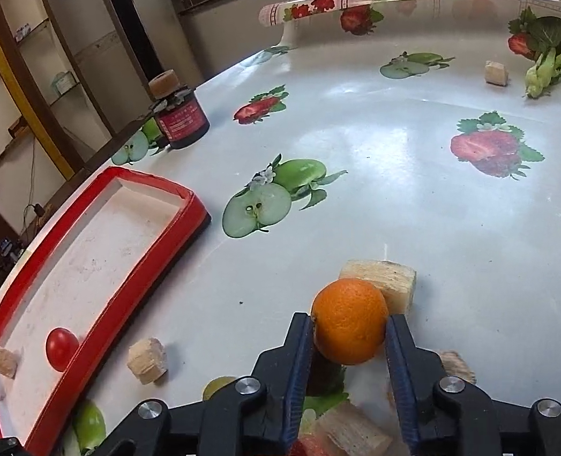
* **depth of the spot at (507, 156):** 19.8 cm
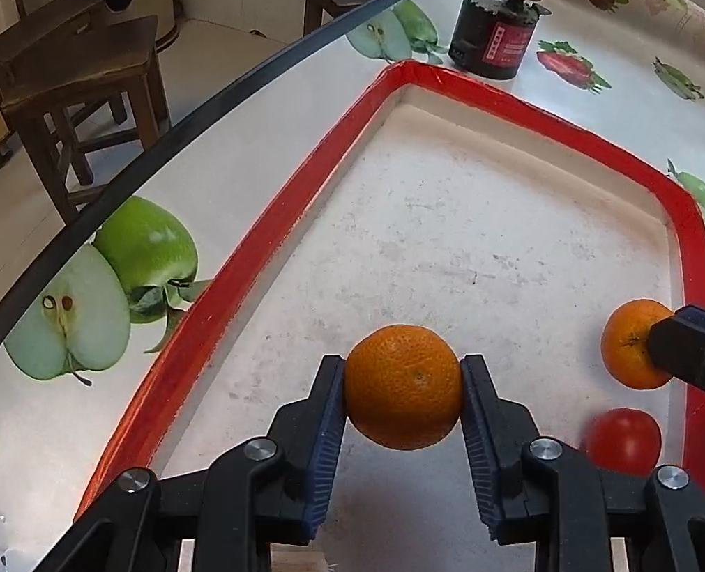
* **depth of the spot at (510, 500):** 6.9 cm
